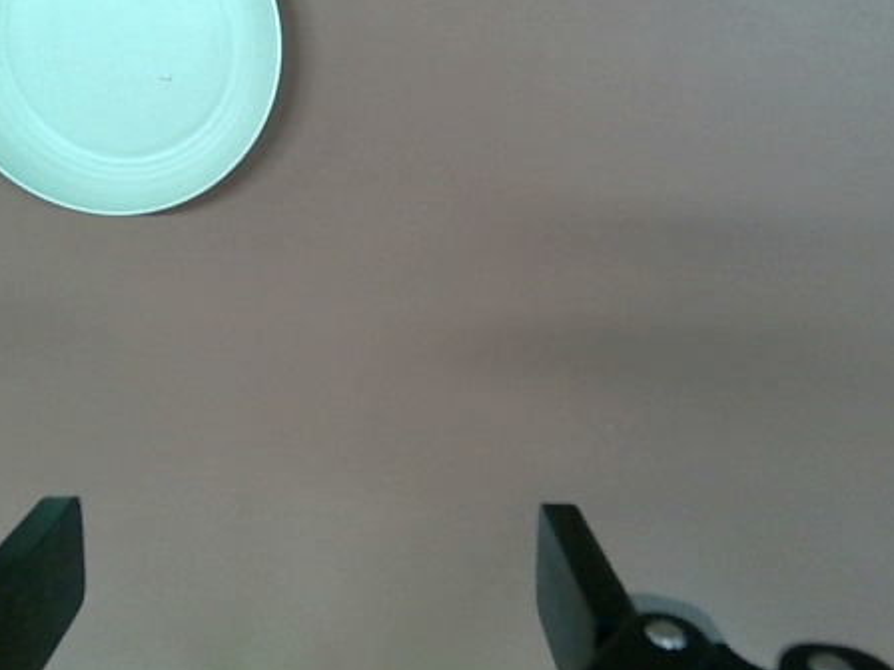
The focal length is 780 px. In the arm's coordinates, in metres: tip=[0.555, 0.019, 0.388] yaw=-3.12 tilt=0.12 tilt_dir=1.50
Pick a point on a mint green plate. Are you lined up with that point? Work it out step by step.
Mint green plate: pixel (104, 12)
Going straight down, the gripper lands at: (352, 194)
Gap right in the picture ≈ -0.161 m
Gap up in the picture ≈ 0.125 m
Picture right, in the arm's axes = (cos(yaw), sin(yaw)) = (cos(-3.12), sin(-3.12)) = (-1.000, -0.022)
Picture up, in the arm's axes = (-sin(yaw), cos(yaw)) = (0.022, -1.000)
Move = gap right · picture right + gap up · picture up = -0.161 · (-1.000, -0.022) + 0.125 · (0.022, -1.000) = (0.164, -0.121) m
Target = tip + move = (0.555, 0.019) + (0.164, -0.121) = (0.719, -0.102) m
Distance to move = √(0.164² + (-0.121)²) = 0.204 m
Lined up (within 0.02 m)? 0.204 ≥ 0.02, so no
